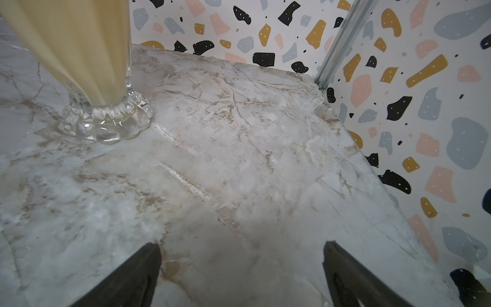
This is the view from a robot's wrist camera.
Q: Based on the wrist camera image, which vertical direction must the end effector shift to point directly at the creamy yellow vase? up
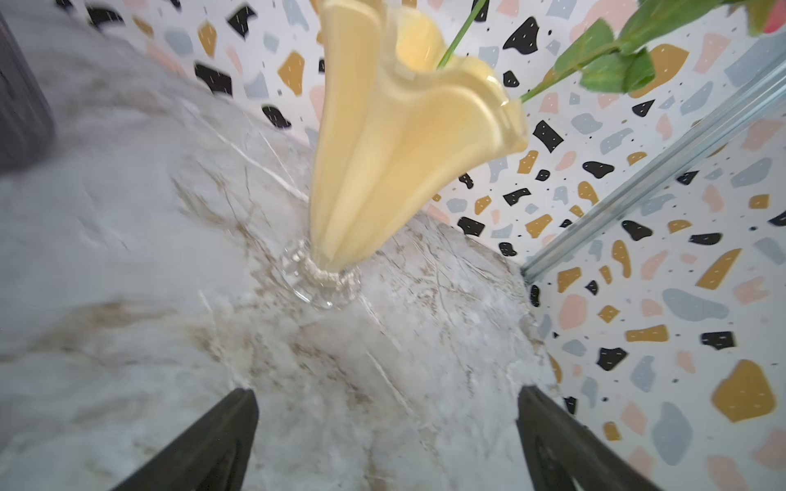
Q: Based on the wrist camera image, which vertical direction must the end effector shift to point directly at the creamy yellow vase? up
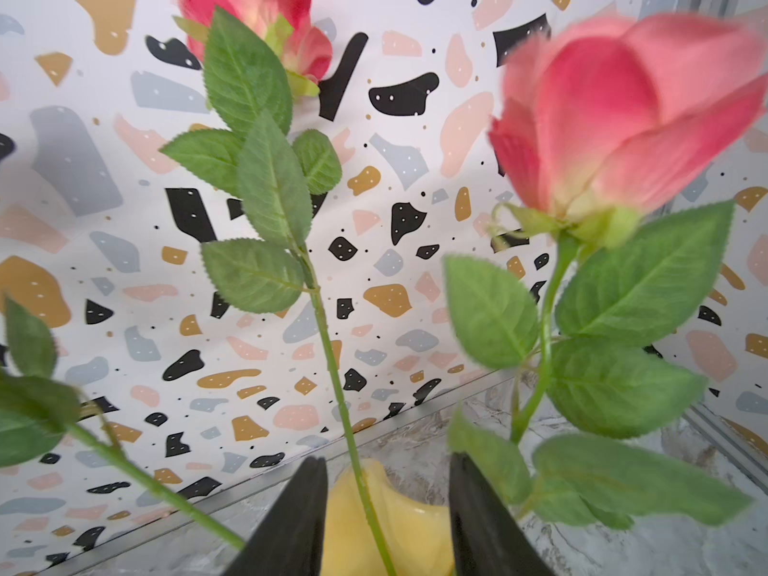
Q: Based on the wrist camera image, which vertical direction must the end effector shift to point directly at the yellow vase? down
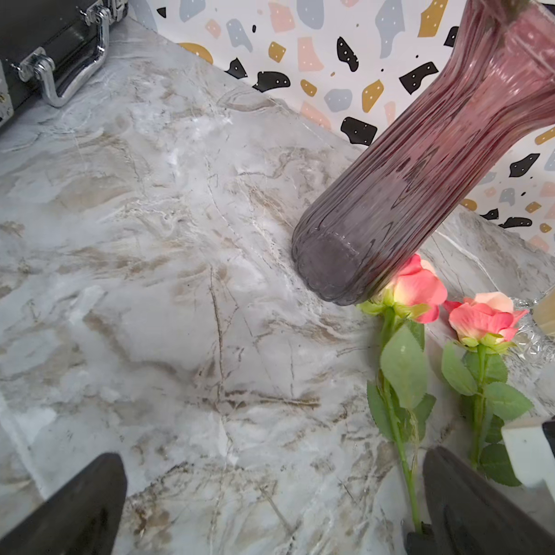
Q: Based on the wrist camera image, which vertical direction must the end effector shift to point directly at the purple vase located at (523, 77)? up
